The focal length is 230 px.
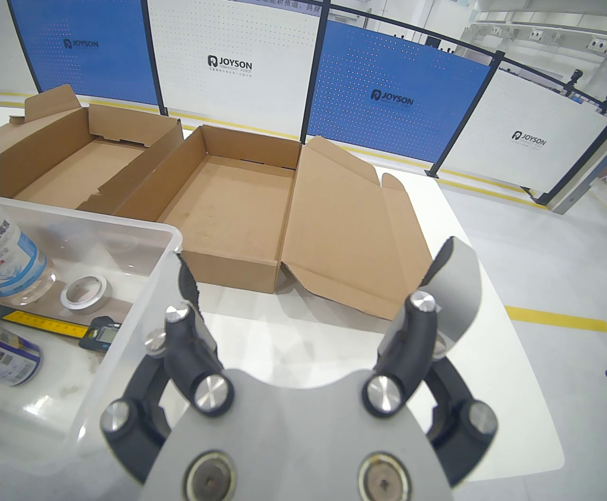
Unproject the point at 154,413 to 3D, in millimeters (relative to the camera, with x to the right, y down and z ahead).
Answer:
(-47, 54, 67)

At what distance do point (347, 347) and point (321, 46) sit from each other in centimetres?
230.5

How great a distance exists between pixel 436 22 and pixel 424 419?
3.398 meters

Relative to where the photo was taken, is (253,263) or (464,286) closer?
(464,286)

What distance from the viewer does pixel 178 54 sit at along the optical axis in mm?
1907

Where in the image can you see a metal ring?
(86, 293)

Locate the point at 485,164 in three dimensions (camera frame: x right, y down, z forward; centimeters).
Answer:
(192.1, -80.7, 230.5)

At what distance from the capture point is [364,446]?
0.164 feet

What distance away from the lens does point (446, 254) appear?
9.5 centimetres

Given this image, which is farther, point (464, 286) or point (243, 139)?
point (243, 139)

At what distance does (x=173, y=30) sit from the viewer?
1.781 metres

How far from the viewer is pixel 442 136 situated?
217.3 centimetres

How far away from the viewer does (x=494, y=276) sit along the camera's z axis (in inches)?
58.50

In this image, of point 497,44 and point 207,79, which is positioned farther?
point 497,44

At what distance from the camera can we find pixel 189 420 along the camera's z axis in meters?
0.054

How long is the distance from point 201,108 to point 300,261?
2601 mm

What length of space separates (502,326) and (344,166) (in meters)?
0.398

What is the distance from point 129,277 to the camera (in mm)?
285
